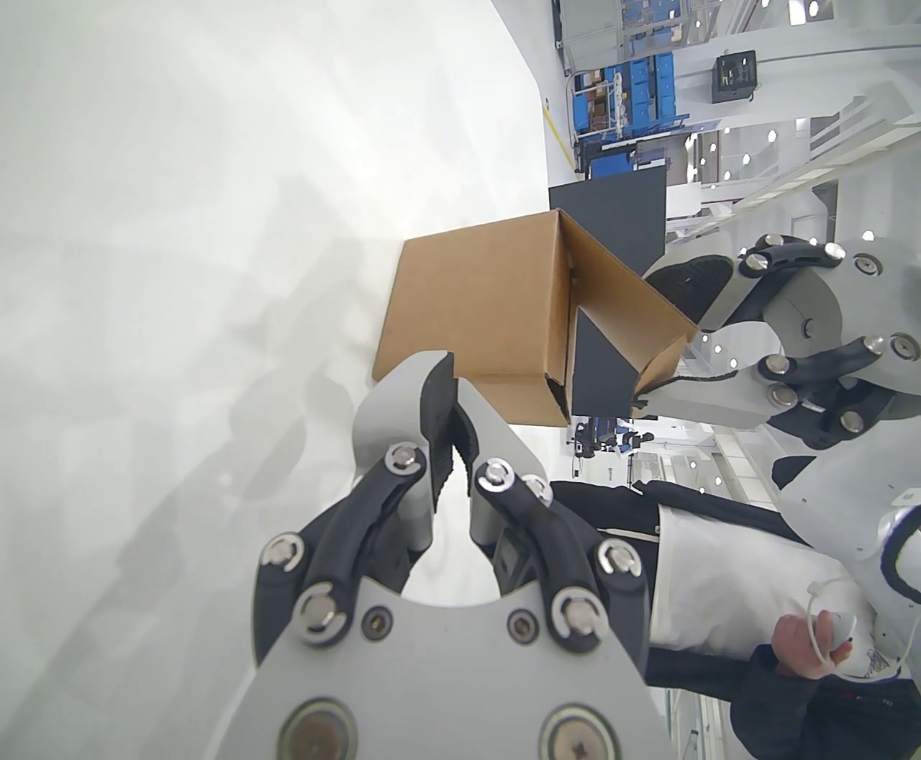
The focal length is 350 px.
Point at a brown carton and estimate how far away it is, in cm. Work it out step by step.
Location: (493, 293)
Endpoints: (396, 272), (676, 362)
Size in pixels = √((676 − 396)² + (362 − 272)²) = 294 px
Actual size ≈ 14.1 cm
Depth = focal length × actual size ÷ size in pixels = 350 × 14.1 ÷ 294 = 16.8 cm
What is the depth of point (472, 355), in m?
0.16
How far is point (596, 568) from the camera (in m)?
0.07
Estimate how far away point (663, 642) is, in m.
0.61
